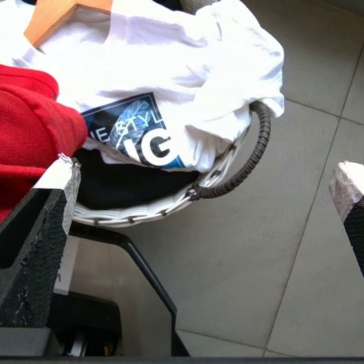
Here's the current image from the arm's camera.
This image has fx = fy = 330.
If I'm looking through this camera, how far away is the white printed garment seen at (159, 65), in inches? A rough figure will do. 16
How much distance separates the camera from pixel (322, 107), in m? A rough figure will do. 0.78
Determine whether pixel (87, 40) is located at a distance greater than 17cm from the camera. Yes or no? yes
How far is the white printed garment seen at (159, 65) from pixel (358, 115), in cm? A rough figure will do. 61
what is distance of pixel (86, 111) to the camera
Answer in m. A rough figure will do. 0.39
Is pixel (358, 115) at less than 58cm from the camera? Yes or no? no
